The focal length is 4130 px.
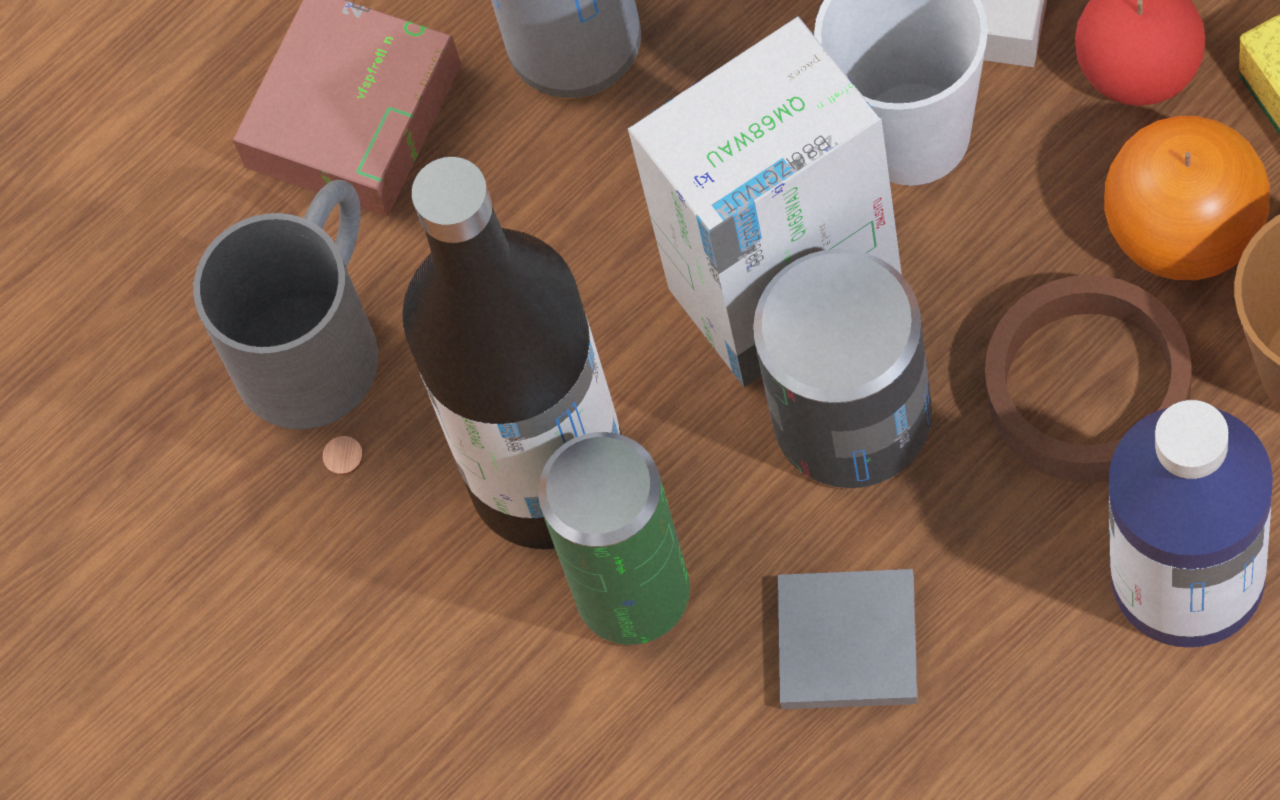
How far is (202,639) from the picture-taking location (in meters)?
1.911

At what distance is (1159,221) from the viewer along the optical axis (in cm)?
187.3

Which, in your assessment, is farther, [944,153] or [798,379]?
[944,153]

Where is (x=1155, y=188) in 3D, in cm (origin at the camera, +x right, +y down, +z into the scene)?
(23.4, -9.6, 187.2)

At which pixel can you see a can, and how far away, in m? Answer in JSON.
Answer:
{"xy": [615, 537], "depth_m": 1.765}

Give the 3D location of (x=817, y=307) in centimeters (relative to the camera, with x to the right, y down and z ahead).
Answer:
(7.8, -4.1, 182.1)

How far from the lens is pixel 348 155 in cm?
196.6

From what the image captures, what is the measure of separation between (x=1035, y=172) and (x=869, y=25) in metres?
0.108

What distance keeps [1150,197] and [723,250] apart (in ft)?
0.693

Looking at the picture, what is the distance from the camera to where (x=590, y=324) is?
1951 mm

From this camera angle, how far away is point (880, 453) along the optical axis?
6.129ft

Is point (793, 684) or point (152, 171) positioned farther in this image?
point (152, 171)

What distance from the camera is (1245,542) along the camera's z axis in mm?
1757

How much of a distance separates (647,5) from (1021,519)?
326 mm

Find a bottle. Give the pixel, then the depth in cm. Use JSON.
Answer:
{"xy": [1189, 524], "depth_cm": 174.0}

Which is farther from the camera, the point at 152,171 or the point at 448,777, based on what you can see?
the point at 152,171

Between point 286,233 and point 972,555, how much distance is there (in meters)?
0.348

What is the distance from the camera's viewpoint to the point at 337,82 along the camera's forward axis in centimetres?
198.2

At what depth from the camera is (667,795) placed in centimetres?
185.6
